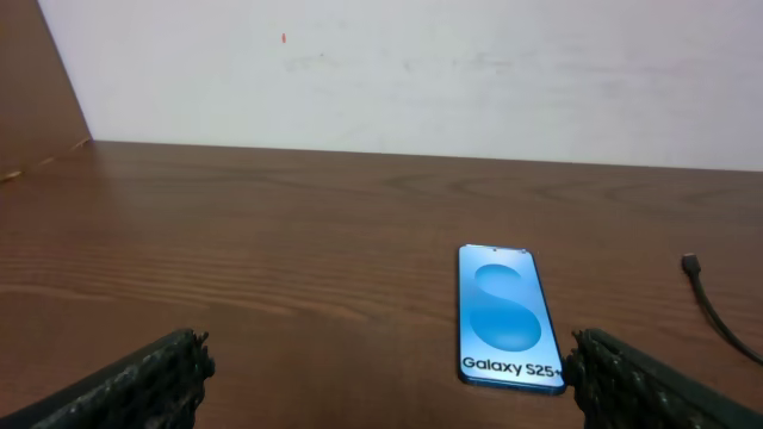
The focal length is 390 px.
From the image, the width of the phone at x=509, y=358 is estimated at 2.9 inches.
